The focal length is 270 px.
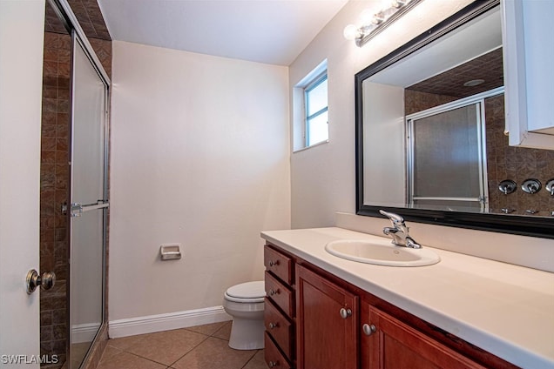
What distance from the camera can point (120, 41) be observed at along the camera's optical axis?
219cm

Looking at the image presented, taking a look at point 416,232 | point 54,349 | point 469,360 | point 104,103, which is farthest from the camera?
point 104,103

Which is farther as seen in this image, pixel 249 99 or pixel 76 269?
pixel 249 99

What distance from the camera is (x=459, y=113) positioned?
1124 mm

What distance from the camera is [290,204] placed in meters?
2.65

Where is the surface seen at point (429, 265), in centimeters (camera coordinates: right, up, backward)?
(51, -27, -92)

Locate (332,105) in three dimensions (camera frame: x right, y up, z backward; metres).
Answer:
(0.39, 0.56, -1.96)

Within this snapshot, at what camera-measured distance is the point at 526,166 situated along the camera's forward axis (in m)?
0.90

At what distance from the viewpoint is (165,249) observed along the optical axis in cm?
226

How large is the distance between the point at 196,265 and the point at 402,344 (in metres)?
1.97

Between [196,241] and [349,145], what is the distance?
1.50 m

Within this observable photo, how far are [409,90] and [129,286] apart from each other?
237cm

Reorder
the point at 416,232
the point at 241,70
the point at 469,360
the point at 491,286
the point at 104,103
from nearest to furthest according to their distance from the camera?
the point at 469,360, the point at 491,286, the point at 416,232, the point at 104,103, the point at 241,70

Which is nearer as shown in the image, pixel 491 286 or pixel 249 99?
pixel 491 286

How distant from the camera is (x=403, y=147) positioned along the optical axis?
4.59 ft

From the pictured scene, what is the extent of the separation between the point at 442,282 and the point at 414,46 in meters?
1.09

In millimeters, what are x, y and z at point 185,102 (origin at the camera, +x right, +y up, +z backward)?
(-782, 706, -2359)

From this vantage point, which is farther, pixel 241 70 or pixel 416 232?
pixel 241 70

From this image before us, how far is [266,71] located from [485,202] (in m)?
2.16

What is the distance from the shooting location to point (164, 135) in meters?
2.29

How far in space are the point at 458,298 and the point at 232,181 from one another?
203 centimetres

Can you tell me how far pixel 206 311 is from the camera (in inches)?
92.6

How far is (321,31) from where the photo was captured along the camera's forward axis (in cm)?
208
